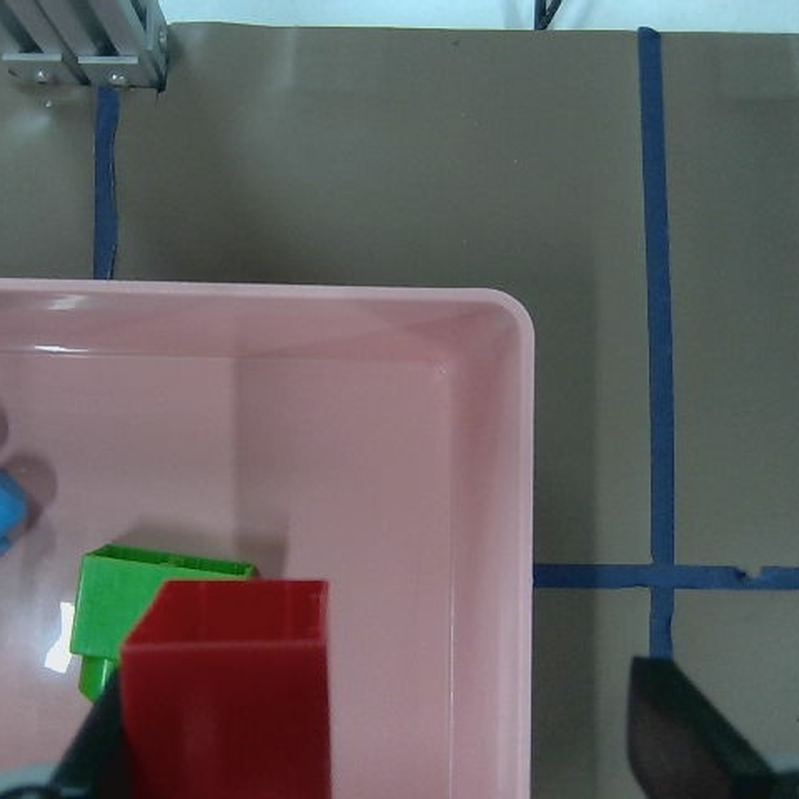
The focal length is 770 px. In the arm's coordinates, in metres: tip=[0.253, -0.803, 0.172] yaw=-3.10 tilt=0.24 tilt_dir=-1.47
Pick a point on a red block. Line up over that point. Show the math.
Red block: pixel (227, 693)
Where the gripper would land: (369, 587)
Offset right in the image ≈ -0.027 m
Offset up in the image ≈ 0.007 m, ignoring height (the point only appears below the landing spot because of the viewpoint)
Image right, in the arm's axes = (cos(yaw), sin(yaw)) = (cos(-3.10), sin(-3.10)) = (-0.999, -0.042)
Image up, in the arm's axes = (-sin(yaw), cos(yaw)) = (0.042, -0.999)
Move = offset right × image right + offset up × image up = -0.027 × (-0.999, -0.042) + 0.007 × (0.042, -0.999) = (0.027, -0.006) m
Target = tip + move = (0.253, -0.803) + (0.027, -0.006) = (0.280, -0.809) m
Length of the move = √(0.027² + (-0.006)²) = 0.028 m
Already lined up (within 0.02 m)? 0.028 ≥ 0.02, so no
